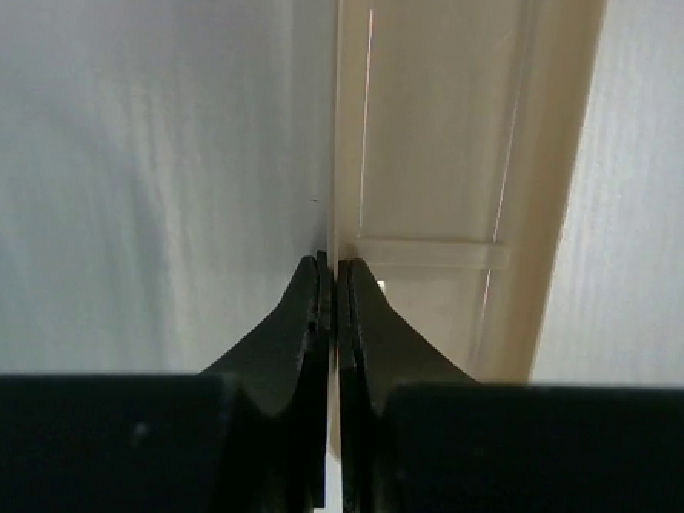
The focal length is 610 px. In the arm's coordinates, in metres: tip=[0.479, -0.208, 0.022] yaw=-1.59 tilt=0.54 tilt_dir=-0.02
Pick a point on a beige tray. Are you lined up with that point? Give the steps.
Beige tray: pixel (468, 63)
Spot straight below the gripper: (332, 270)
Gap right in the picture: about 0.031 m
Gap up in the picture: about 0.052 m
Picture right, in the arm's axes = (cos(yaw), sin(yaw)) = (cos(-1.59), sin(-1.59)) = (-0.019, -1.000)
Picture up, in the arm's axes = (-sin(yaw), cos(yaw)) = (1.000, -0.019)
Move = gap right * picture right + gap up * picture up = 0.031 * (-0.019, -1.000) + 0.052 * (1.000, -0.019) = (0.051, -0.032) m
Target = tip + move = (0.479, -0.208) + (0.051, -0.032) = (0.530, -0.240) m
Length of the move = sqrt(0.051^2 + (-0.032)^2) = 0.060 m
Lined up (within 0.02 m)? 0.060 >= 0.02, so no
